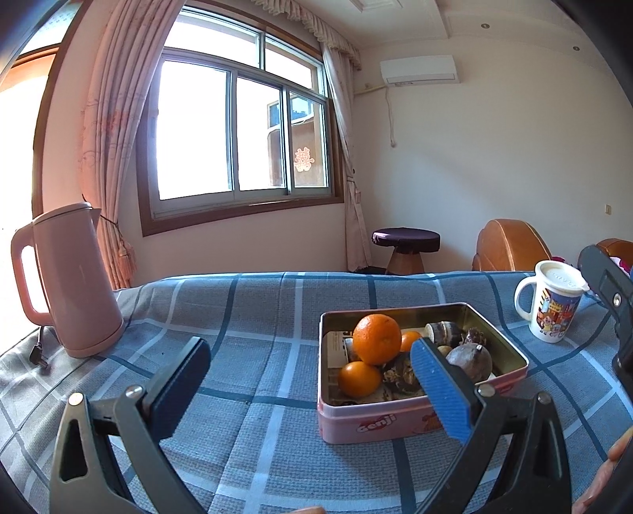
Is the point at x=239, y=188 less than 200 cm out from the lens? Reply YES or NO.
YES.
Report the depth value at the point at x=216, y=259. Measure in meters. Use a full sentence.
Measured from the camera, the point at x=216, y=259 is 1.296 m away.
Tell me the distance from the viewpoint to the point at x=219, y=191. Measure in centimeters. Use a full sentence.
From the lens, the point at x=219, y=191 is about 131.1 cm away.
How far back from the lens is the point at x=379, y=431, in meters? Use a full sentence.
In this image, the depth of the point at x=379, y=431 is roughly 0.150 m.
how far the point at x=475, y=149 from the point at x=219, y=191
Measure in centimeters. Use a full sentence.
The actual distance between the point at x=475, y=149 and the point at x=219, y=191 is close to 223.8 cm.
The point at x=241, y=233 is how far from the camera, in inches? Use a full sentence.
The z-distance from the camera to the point at x=241, y=233 is 55.6 in.
